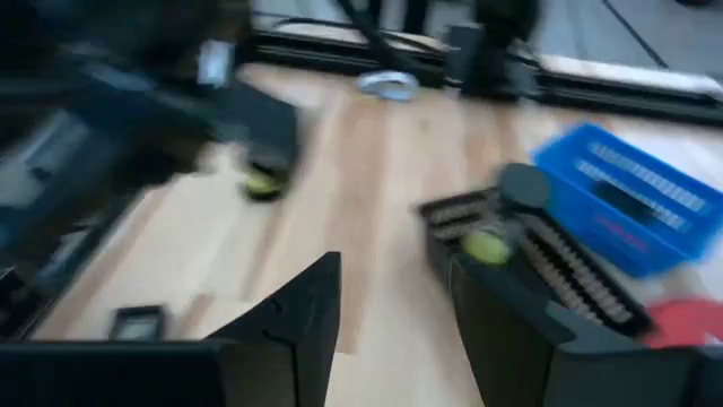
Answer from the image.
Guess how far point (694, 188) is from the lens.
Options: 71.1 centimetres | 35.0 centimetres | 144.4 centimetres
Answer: 35.0 centimetres
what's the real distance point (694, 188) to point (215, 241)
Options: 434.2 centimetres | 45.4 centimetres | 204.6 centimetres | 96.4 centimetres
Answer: 45.4 centimetres
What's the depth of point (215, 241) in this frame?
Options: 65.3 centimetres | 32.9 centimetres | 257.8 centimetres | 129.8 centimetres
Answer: 32.9 centimetres
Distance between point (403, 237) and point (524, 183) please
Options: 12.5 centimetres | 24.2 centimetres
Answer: 12.5 centimetres
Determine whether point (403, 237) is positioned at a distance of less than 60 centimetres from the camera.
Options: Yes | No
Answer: Yes
